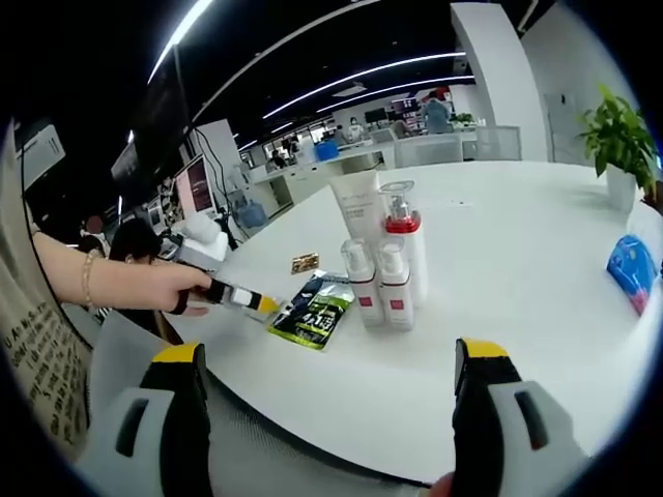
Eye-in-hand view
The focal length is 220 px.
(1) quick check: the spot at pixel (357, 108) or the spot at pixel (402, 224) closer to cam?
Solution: spot at pixel (402, 224)
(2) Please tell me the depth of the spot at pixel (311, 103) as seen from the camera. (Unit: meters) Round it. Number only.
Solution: 4.7
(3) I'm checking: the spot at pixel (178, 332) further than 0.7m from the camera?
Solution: no
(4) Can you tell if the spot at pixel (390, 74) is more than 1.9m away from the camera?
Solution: yes
